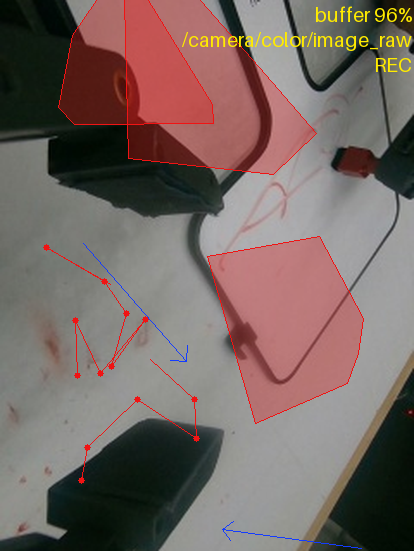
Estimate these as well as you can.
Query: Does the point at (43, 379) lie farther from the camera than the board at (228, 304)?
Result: No
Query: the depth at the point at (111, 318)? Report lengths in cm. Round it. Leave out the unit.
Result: 17
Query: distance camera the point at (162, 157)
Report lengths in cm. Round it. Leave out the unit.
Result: 7
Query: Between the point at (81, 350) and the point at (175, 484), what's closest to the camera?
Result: point at (175, 484)
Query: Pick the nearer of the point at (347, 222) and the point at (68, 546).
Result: point at (68, 546)
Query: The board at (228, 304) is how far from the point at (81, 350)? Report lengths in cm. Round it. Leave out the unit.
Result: 9
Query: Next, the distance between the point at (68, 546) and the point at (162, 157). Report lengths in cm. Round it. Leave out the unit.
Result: 7
